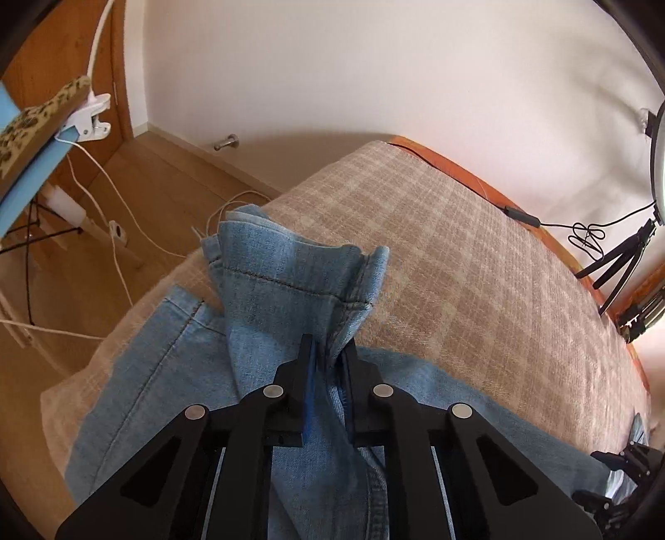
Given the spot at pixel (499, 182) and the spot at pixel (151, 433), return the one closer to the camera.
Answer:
The spot at pixel (151, 433)
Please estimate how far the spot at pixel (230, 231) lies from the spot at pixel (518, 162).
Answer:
18.1 inches
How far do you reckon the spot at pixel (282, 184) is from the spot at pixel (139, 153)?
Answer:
29.6 inches
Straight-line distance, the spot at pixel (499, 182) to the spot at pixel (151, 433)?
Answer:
21.8 inches
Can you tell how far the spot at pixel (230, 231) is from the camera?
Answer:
5.5 inches
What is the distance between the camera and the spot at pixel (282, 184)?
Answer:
27.6 inches
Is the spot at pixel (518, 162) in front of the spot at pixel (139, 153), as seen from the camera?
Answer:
Yes
